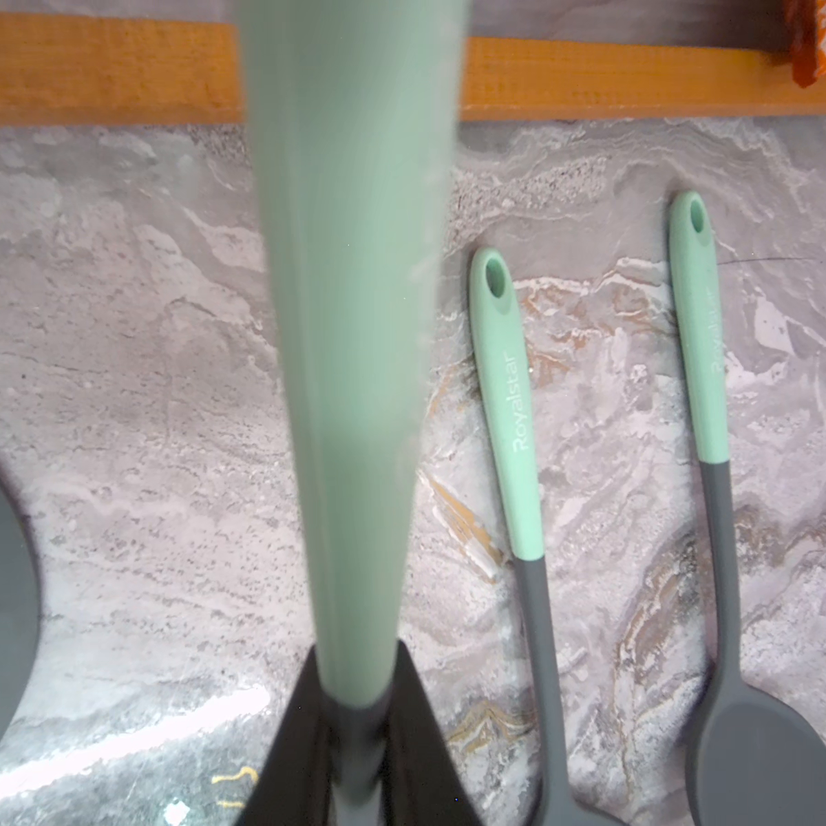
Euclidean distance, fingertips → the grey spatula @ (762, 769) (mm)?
about 268 millimetres
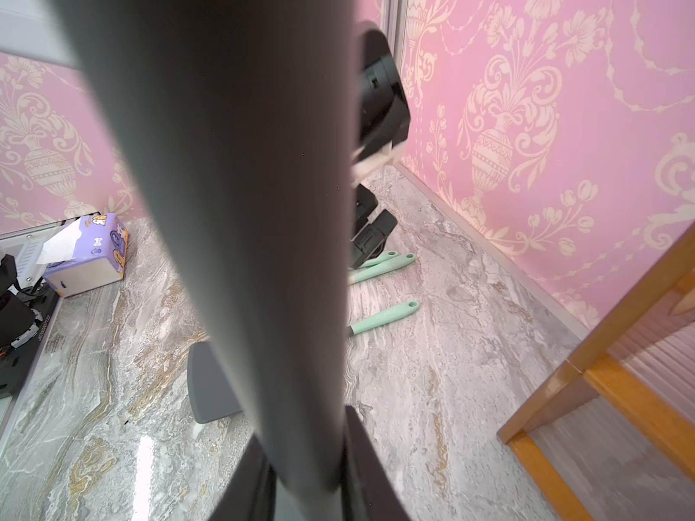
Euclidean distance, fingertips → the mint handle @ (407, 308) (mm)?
about 358 millimetres
